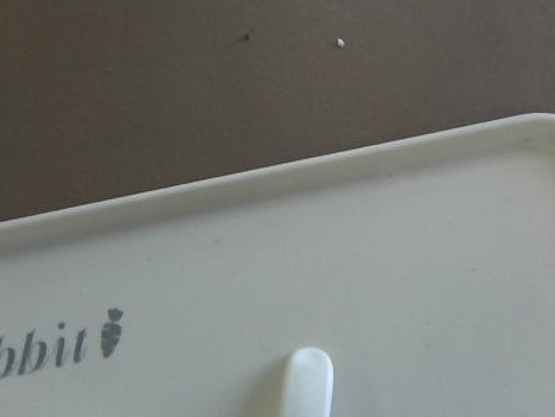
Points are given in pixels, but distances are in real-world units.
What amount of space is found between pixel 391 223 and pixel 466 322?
4.5 cm

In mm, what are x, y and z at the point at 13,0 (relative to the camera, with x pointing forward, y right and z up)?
(260, -106, 83)

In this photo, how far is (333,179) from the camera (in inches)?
9.49

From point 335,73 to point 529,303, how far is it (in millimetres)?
113

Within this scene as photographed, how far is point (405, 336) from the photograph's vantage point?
23.2 centimetres

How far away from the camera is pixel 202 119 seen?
250mm

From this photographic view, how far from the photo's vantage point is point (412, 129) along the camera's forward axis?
0.805 ft

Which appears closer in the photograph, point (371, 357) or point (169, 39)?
point (371, 357)

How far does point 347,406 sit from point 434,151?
9.8cm

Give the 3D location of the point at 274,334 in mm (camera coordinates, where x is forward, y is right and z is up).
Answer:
(235, -1, -45)

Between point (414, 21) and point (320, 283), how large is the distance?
110mm

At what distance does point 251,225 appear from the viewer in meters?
0.24

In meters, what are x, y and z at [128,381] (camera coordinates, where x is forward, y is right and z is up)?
(0.235, -0.053, -0.062)

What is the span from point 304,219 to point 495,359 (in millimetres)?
85

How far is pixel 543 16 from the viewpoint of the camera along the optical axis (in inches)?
9.84

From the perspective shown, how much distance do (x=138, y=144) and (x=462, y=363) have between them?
0.14 m

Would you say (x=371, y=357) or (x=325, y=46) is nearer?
(x=371, y=357)

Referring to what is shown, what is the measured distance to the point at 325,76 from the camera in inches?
9.85

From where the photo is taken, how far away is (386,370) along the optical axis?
231 mm

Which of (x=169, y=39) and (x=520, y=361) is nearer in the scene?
(x=520, y=361)

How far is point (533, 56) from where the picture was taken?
0.25 metres
